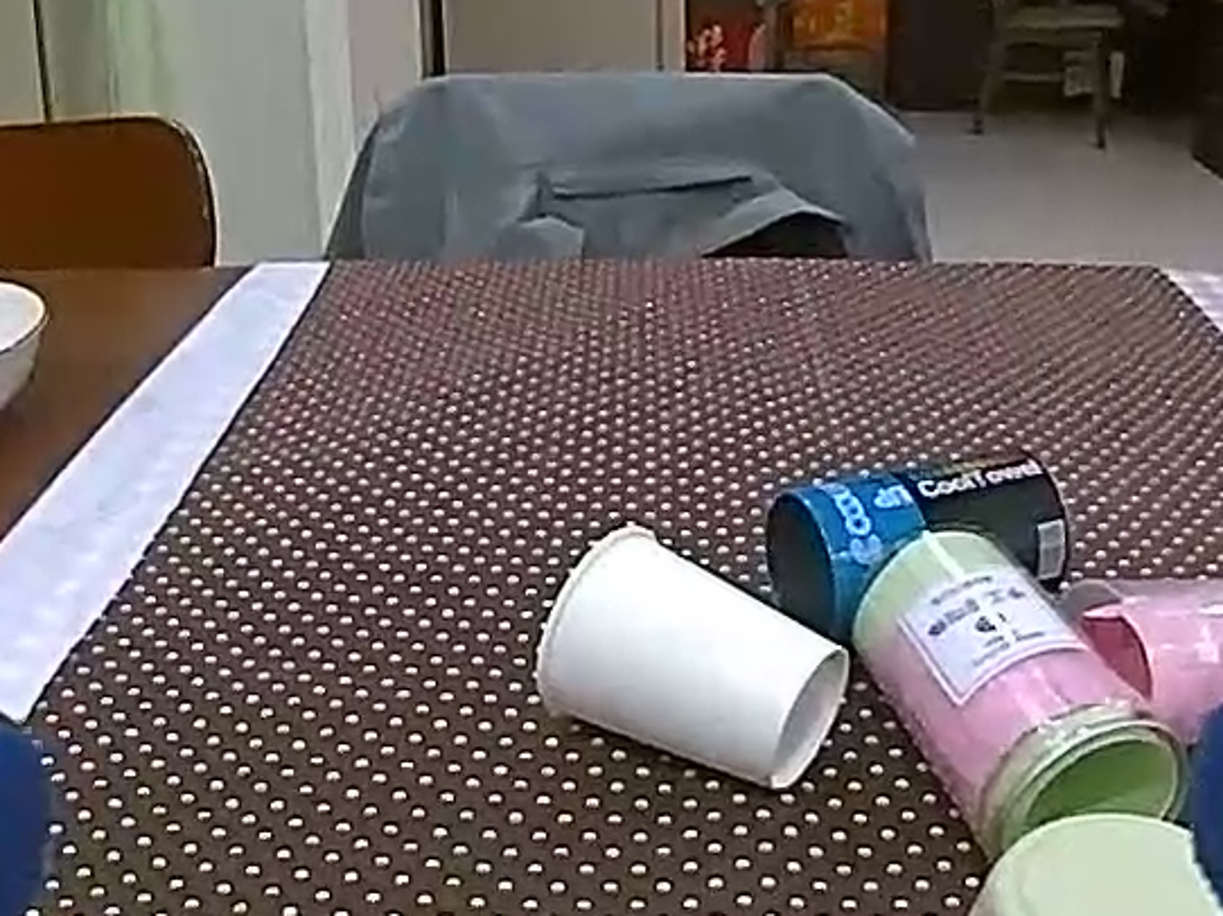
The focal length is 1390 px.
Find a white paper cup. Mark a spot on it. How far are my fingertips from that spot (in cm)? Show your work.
Where the fingertips would meet: at (607, 684), depth ≈ 13.1 cm
White paper cup: at (691, 657), depth ≈ 44.3 cm
Ahead = object depth - fingertip depth = 44.3 - 13.1 = 31.2 cm
Right of the fingertips ≈ 2.7 cm
Down from the fingertips ≈ 7.4 cm
Total distance = √(ahead² + right² + down²) = √(31.2² + 2.7² + 7.4²) = 32.2 cm
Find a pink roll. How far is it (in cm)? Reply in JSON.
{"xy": [1185, 644], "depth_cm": 43.0}
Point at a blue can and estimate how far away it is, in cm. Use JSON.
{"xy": [831, 544], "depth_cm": 49.8}
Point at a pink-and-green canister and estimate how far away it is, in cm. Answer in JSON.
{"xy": [1021, 682], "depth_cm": 40.0}
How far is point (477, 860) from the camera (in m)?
0.418
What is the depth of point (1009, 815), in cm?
37.5
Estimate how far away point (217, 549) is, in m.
0.611
